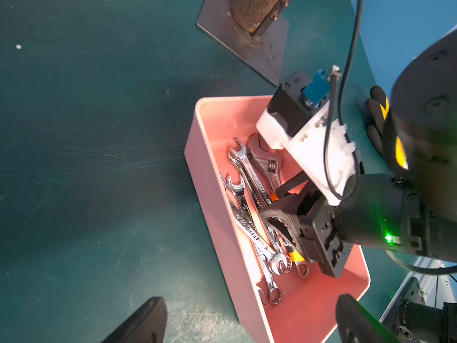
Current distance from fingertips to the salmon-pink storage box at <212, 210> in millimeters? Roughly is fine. 105
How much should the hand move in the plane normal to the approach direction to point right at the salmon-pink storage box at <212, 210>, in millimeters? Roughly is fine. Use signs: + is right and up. [-40, -24]
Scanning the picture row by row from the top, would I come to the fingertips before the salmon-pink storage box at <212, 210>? no
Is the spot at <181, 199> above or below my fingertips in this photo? above
